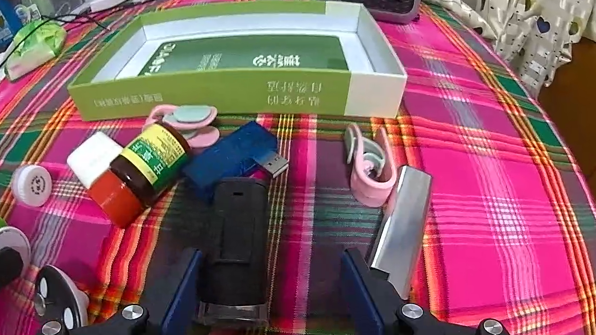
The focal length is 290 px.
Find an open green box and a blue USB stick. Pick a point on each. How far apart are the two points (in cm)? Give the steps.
Open green box: at (224, 91), depth ~ 17.4 cm
Blue USB stick: at (234, 157), depth ~ 14.8 cm
Gap in the image plane ~ 4.5 cm
Depth gap = 17.4 - 14.8 = 2.6 cm
Straight-line distance = sqrt(gap in the image plane**2 + depth gap**2) = sqrt(4.5**2 + 2.6**2) = 5.2 cm
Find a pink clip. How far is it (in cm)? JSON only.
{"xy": [369, 167], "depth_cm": 13.9}
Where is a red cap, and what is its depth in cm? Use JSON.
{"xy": [117, 198], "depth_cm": 12.3}
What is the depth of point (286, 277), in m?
0.123
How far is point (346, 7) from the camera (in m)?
0.247
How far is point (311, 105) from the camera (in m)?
0.181
